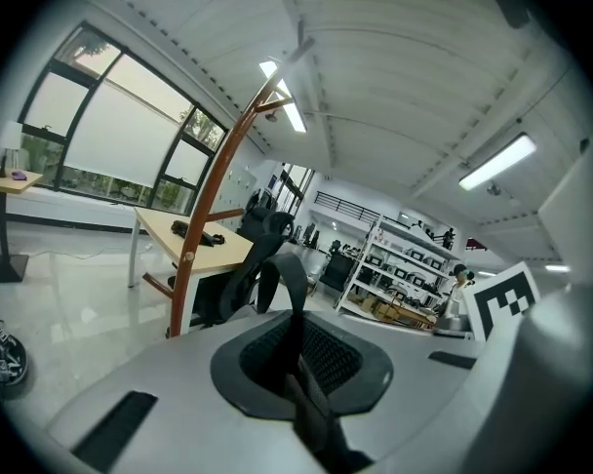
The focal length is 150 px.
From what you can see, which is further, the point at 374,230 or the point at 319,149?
the point at 319,149

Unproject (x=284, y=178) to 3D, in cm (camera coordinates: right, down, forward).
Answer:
(-38.9, -188.2, 457.1)

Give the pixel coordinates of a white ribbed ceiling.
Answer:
[398, 81]

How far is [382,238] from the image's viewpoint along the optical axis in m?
2.29

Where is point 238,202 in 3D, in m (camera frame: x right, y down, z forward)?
(-1.263, -0.762, 3.039)

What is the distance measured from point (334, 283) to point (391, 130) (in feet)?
8.50

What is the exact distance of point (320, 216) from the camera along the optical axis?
14.287 feet

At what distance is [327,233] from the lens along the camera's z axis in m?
4.37

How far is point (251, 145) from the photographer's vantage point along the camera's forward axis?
3178 millimetres

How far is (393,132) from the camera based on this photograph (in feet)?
5.11

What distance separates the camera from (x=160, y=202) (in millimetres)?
2167

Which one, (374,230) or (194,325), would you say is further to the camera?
(374,230)

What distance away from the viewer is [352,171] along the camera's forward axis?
2.97 metres

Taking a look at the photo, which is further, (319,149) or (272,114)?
(319,149)

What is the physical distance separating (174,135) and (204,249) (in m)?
2.65

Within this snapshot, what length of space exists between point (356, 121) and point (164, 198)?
11.631ft

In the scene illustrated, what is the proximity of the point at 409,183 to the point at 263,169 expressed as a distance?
3627 millimetres

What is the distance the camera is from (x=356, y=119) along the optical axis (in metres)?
1.65
